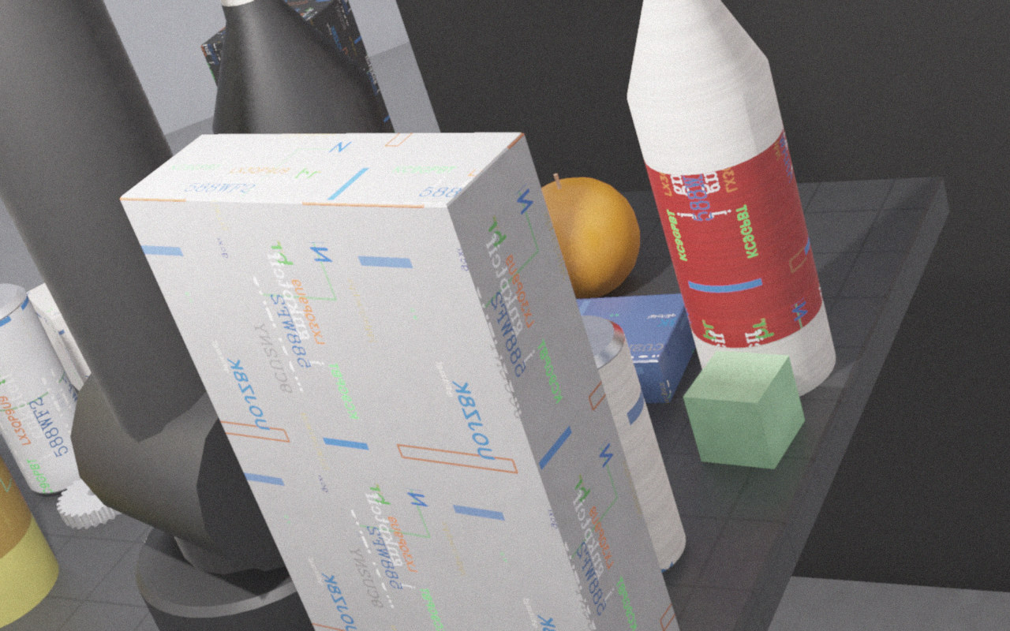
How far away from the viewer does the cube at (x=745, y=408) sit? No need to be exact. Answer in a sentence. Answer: Measured from the camera, the cube at (x=745, y=408) is 88 centimetres away.
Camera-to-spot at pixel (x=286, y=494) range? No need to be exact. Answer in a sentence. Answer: The distance between the lens and the spot at pixel (x=286, y=494) is 79 centimetres.
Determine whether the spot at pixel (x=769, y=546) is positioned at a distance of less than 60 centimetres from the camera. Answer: no
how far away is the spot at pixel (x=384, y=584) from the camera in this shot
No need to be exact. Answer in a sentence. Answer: The z-distance from the camera to the spot at pixel (x=384, y=584) is 79 centimetres.
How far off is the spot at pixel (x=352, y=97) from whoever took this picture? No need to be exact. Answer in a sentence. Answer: The spot at pixel (x=352, y=97) appears at a camera distance of 88 centimetres.
